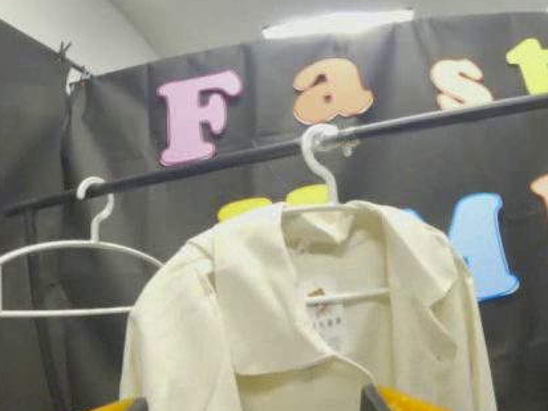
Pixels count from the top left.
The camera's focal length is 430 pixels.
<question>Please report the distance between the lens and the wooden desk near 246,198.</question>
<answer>wooden desk not visible</answer>
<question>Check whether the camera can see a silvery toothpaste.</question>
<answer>no</answer>
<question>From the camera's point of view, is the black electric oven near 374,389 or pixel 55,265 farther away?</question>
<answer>black electric oven not visible</answer>
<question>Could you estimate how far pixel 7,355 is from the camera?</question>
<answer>~89.6 cm</answer>
